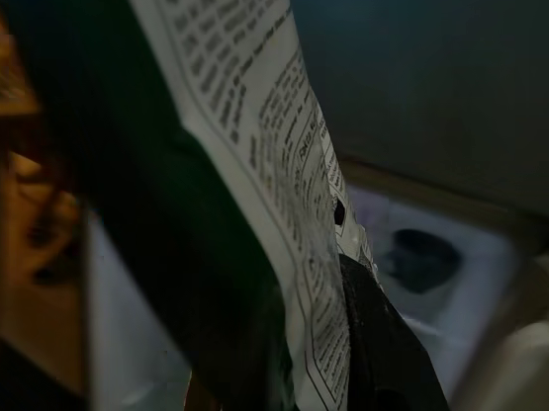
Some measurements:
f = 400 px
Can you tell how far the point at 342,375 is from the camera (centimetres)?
around 6.6cm

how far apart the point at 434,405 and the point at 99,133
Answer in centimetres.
around 6.1cm

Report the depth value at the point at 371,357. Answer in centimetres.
around 6.5cm

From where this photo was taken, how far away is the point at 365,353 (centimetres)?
around 6.6cm

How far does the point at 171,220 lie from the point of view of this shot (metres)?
around 0.049m

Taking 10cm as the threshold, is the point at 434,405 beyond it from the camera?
no

